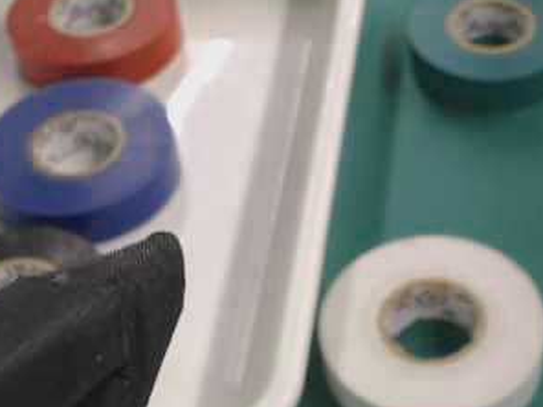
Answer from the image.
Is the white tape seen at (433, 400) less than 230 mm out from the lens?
No.
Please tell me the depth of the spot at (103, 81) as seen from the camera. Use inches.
Close to 19.0 in.
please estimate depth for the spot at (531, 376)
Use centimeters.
Around 37.2 cm.
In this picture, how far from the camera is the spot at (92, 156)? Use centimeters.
It's roughly 47.5 cm from the lens.
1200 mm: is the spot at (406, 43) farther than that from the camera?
No.
